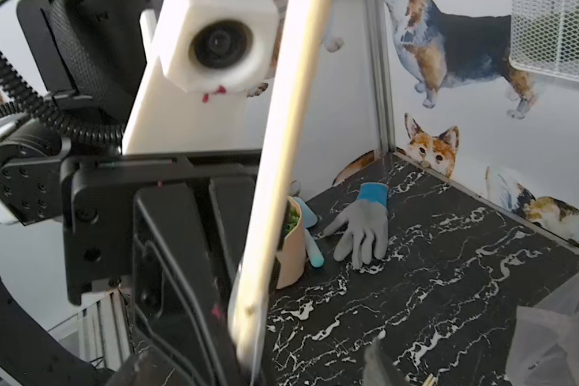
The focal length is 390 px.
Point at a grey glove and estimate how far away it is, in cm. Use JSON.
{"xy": [363, 216], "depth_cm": 79.0}
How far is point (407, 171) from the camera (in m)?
0.904
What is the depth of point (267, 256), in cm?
10.9
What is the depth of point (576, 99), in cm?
58.5
